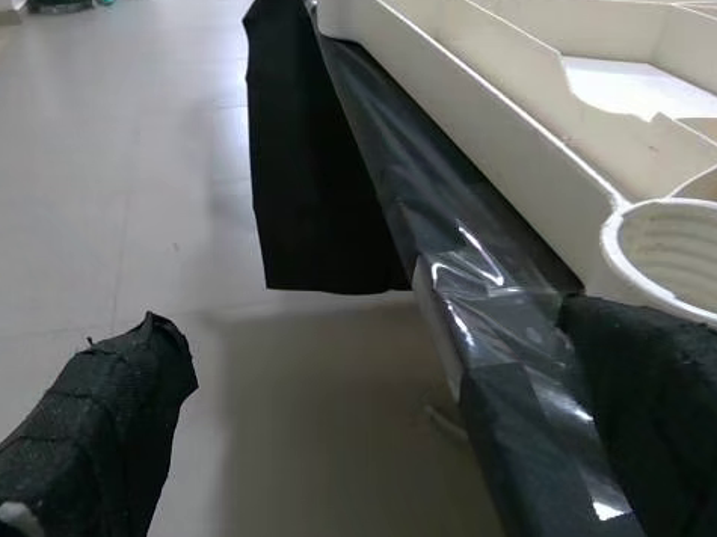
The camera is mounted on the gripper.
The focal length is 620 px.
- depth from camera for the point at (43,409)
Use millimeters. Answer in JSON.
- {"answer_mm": 71}
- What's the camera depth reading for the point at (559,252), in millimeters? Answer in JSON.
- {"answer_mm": 227}
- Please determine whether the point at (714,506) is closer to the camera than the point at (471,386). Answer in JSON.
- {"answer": true}
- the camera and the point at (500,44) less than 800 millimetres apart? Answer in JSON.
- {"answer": true}
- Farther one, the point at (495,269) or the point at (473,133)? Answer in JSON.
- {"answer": "point at (473,133)"}
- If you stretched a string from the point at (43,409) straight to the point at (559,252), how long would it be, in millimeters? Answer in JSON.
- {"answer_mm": 193}
